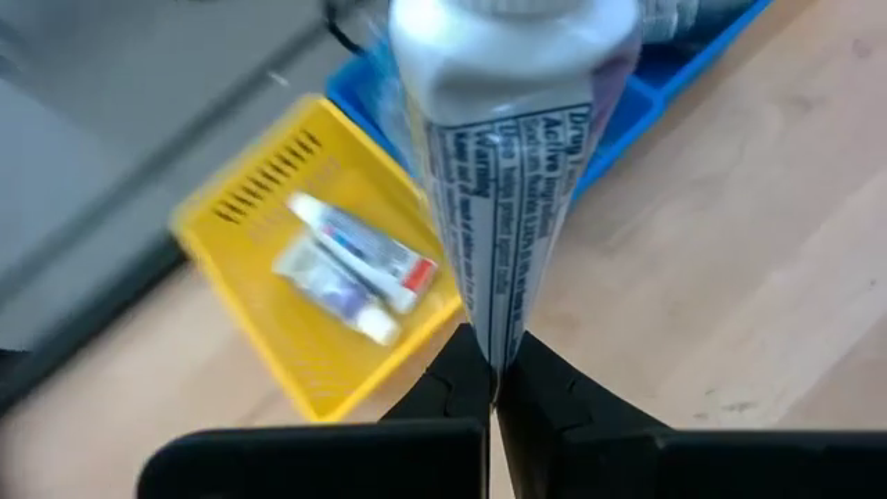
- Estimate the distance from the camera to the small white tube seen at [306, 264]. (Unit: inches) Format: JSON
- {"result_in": 11.1}
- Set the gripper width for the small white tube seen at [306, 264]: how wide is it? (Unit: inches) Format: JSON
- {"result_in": 1.0}
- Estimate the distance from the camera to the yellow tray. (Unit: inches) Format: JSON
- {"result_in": 11.1}
